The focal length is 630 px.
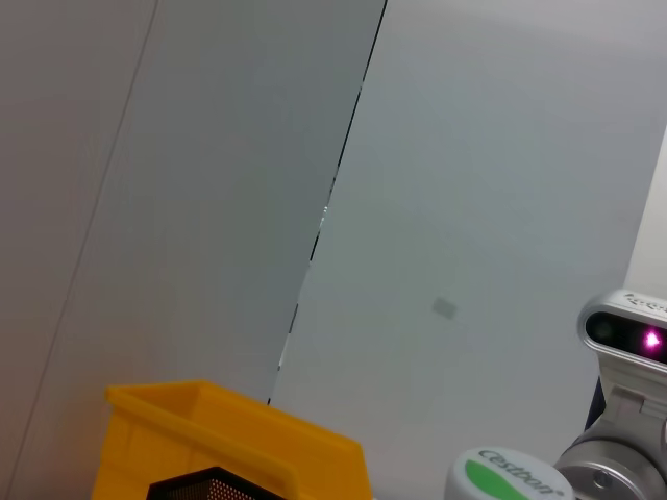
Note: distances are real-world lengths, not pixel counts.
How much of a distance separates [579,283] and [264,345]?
406mm

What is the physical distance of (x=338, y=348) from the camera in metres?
0.865

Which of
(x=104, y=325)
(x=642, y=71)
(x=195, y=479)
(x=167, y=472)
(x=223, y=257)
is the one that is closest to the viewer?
(x=195, y=479)

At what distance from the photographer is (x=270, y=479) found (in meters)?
0.459

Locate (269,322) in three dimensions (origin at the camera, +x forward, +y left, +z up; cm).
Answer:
(83.0, 7.4, -9.2)

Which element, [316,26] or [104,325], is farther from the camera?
[316,26]

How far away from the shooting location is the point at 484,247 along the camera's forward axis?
826 millimetres

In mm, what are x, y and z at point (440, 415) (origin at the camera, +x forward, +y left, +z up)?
(821, -147, -210)

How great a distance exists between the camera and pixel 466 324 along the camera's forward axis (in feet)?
2.699

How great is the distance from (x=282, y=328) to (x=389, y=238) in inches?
7.52

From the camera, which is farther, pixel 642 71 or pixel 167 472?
pixel 642 71

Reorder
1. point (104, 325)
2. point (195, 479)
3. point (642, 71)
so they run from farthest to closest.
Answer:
point (642, 71) > point (104, 325) > point (195, 479)

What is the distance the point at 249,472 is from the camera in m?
0.467

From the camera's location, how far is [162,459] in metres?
0.500

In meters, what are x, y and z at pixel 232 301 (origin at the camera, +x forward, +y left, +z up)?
(0.741, 0.109, -0.057)

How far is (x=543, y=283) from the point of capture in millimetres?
802

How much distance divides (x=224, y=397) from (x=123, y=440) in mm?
130

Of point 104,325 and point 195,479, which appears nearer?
point 195,479

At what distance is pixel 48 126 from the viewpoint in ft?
1.543

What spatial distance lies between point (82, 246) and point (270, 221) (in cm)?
28.1

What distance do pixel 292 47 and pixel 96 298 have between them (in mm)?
359

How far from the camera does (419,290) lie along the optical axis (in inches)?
33.20

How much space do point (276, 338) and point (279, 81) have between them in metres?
0.340
